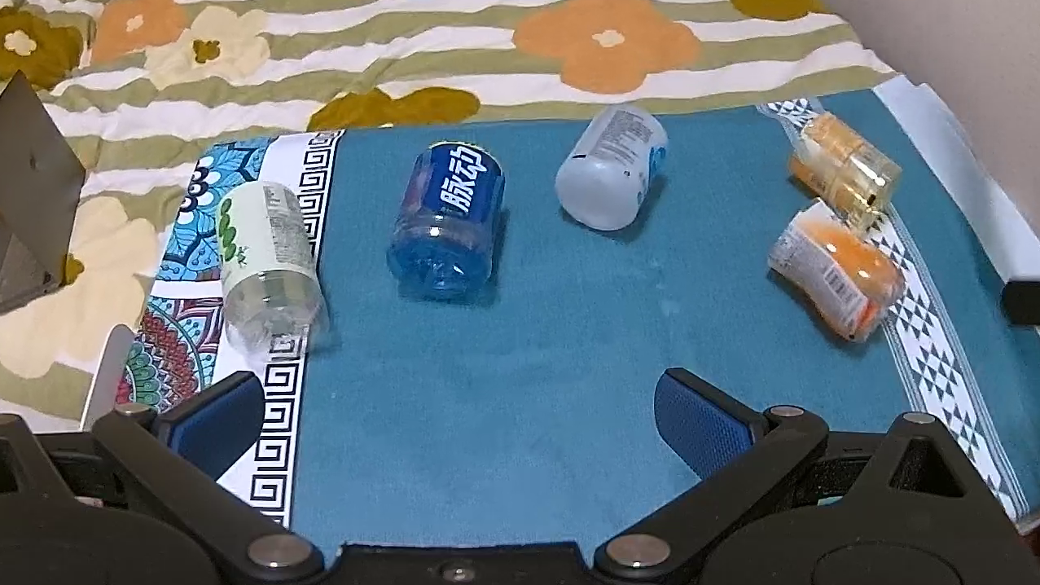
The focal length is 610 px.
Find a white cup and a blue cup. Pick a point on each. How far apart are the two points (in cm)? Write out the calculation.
White cup: at (610, 164), depth ~ 37.6 cm
Blue cup: at (447, 213), depth ~ 35.5 cm
Difference in the image plane ~ 10.8 cm
Depth difference = 37.6 - 35.5 = 2.1 cm
Straight-line distance = sqrt(difference in the image plane**2 + depth difference**2) = sqrt(10.8**2 + 2.1**2) = 11.0 cm
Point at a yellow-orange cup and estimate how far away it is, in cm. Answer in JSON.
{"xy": [842, 169], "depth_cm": 39.8}
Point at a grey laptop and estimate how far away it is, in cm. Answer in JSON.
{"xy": [24, 201], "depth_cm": 65.3}
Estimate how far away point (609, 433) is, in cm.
32.1
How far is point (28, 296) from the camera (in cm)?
63.9
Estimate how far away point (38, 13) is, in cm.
106.5
